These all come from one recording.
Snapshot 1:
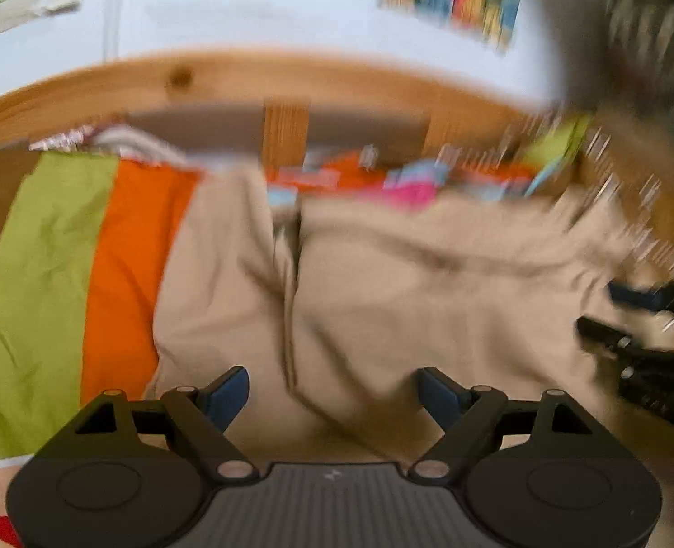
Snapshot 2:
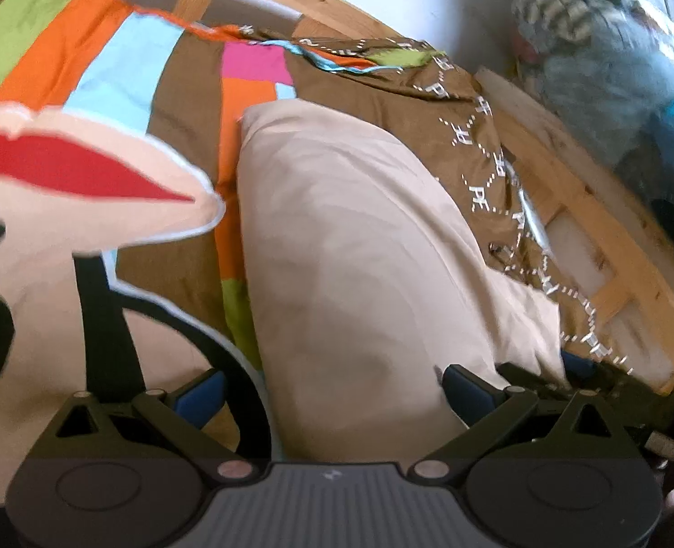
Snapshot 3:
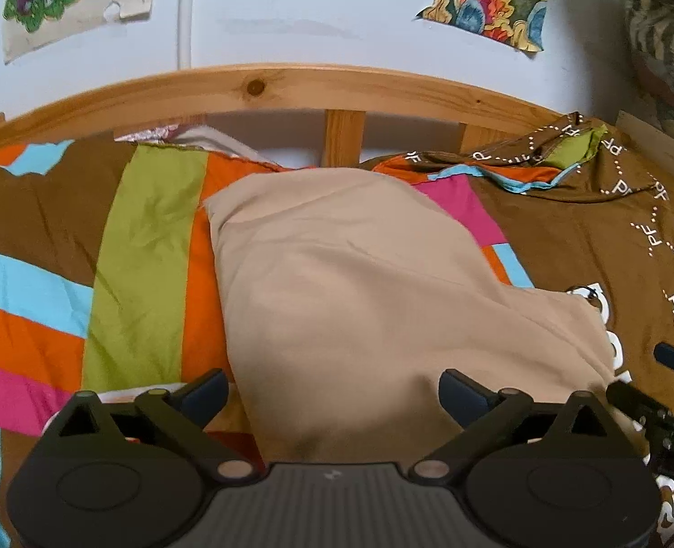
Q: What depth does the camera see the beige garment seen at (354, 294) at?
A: Approximately 177 mm
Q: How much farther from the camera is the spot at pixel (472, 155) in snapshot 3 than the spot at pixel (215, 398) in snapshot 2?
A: 298 mm
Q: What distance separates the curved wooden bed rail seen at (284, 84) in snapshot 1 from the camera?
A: Approximately 287 mm
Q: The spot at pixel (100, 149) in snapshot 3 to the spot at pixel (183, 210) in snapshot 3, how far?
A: Approximately 108 mm
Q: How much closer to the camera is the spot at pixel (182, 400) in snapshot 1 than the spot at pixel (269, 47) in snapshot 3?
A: 266 mm
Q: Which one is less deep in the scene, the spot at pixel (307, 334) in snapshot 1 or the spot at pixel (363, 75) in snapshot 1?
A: The spot at pixel (307, 334) in snapshot 1
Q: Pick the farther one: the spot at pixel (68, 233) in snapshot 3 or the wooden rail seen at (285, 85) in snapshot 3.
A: The wooden rail seen at (285, 85) in snapshot 3
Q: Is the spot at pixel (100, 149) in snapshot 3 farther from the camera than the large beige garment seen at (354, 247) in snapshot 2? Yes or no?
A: Yes
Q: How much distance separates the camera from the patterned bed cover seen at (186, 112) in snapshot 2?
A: Approximately 252 mm
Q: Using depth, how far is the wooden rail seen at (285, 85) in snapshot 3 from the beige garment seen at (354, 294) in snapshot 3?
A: Approximately 277 mm
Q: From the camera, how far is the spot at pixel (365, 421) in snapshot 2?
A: Approximately 115 mm
